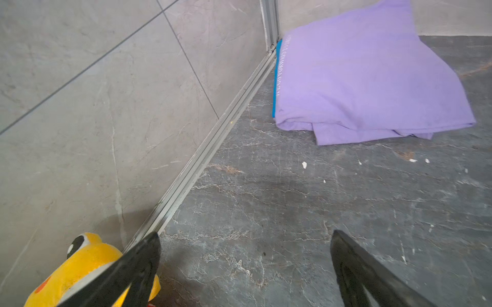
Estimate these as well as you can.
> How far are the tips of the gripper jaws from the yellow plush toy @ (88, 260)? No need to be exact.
21 cm
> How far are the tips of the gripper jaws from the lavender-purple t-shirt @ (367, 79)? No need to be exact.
27 cm
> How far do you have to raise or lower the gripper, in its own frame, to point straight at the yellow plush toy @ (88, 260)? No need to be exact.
down 10 cm
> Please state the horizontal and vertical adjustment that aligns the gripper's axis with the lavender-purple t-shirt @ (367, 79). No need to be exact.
right 18 cm, up 6 cm
